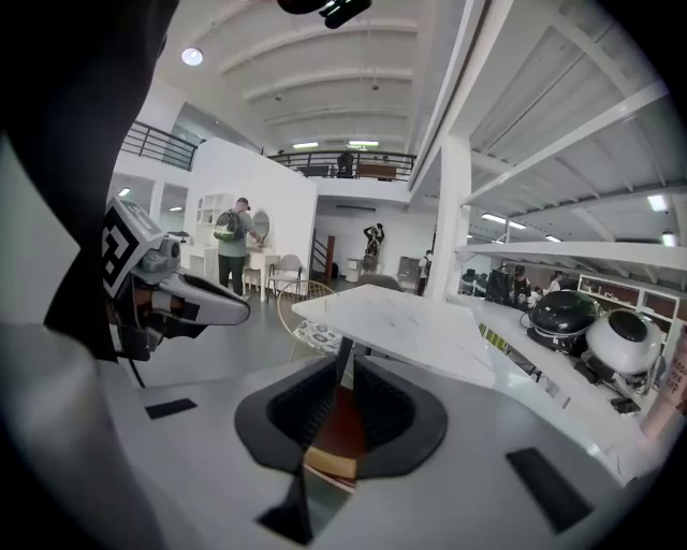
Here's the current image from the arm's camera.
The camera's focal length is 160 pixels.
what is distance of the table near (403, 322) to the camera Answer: 22.5 inches.
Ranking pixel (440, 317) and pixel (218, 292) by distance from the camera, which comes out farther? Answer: Pixel (440, 317).
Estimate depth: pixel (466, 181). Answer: 45.8 inches.
